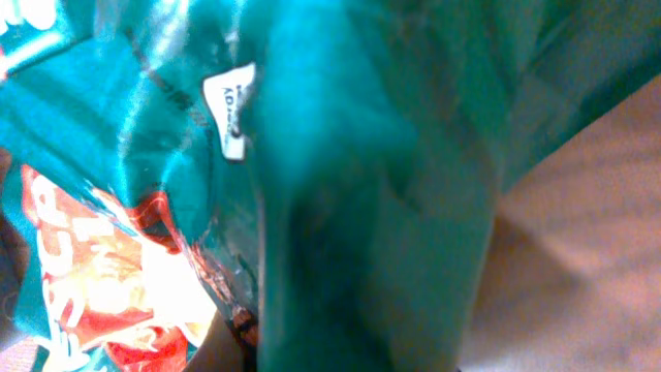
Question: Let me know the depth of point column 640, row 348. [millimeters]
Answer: That's 107 mm.

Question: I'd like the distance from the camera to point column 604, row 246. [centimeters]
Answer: 10.3 cm, roughly.

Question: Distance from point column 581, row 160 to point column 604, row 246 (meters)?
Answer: Just about 0.029 m.

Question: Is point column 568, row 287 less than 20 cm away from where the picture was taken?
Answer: Yes.

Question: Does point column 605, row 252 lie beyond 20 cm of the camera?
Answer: No.

